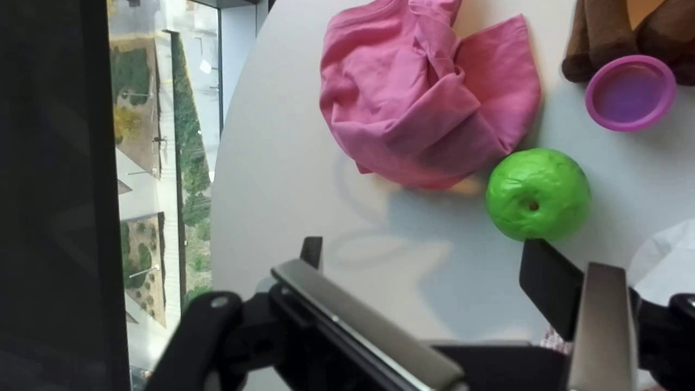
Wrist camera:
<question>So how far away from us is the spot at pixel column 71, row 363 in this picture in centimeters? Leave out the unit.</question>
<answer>98.8</answer>
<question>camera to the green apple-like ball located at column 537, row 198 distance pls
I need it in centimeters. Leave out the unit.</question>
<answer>29.9</answer>
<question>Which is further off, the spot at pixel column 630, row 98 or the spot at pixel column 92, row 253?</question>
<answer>spot at pixel column 92, row 253</answer>
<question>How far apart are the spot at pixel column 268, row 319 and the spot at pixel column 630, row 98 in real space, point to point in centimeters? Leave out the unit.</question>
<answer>28.6</answer>
